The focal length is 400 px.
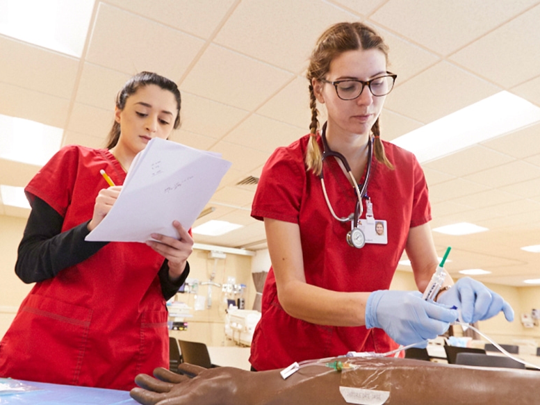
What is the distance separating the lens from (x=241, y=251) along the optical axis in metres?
9.15

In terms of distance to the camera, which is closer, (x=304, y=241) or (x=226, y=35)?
(x=304, y=241)

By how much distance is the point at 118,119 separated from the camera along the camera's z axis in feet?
4.22

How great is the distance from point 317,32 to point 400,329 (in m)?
2.11

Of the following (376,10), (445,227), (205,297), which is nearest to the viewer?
(376,10)

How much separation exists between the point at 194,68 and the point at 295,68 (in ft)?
2.33

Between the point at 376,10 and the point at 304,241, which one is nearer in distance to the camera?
the point at 304,241

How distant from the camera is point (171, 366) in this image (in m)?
3.88

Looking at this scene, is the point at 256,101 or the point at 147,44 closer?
the point at 147,44

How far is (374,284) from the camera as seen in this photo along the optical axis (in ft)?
3.41

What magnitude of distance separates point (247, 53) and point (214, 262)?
6833mm

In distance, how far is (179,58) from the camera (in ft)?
8.93

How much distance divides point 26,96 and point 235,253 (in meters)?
6.44

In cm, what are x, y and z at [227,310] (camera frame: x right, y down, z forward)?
(-84, 215, 797)

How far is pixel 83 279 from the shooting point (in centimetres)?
98

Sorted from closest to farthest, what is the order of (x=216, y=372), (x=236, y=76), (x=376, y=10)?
(x=216, y=372) < (x=376, y=10) < (x=236, y=76)

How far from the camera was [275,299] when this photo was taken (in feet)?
3.53

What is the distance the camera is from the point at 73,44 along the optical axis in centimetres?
271

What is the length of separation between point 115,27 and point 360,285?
7.42ft

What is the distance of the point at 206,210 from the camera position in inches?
251

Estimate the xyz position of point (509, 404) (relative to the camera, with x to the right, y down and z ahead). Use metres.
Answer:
(0.33, 0.28, 0.57)

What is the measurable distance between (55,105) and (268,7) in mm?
2172

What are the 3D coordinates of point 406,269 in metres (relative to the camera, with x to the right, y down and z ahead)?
(3.36, 1.67, 10.05)
